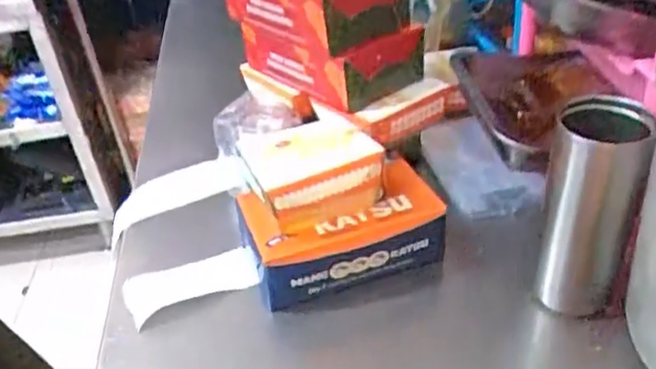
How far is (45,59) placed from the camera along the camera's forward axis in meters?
1.577

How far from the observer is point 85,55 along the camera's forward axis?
5.266 ft

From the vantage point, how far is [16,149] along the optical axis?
174.2cm

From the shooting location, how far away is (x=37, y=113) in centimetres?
166.6

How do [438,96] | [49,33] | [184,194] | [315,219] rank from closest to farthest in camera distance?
[315,219] < [438,96] < [184,194] < [49,33]

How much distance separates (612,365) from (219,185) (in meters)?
0.429

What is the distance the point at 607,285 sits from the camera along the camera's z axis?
1.791 feet

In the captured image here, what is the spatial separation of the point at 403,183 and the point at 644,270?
0.234 m

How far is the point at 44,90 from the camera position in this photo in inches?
64.40

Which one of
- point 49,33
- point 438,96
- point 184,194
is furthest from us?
point 49,33

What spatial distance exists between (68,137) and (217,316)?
1.236m

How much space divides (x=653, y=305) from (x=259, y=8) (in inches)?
17.82

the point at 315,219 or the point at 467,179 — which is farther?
the point at 467,179

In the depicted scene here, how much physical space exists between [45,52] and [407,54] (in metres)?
1.184

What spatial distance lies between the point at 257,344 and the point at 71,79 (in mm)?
1239

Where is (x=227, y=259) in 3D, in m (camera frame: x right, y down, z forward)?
(-0.102, 0.076, 0.670)

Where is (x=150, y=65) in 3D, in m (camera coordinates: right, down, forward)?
(-0.445, -0.297, 1.654)

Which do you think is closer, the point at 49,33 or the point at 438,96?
the point at 438,96

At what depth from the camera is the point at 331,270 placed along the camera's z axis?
1.913 ft

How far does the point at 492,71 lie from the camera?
0.764 metres

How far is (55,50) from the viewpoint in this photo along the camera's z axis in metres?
1.582

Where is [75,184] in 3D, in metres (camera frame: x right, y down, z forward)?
(-0.689, 0.001, 1.800)

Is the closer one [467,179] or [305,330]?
[305,330]
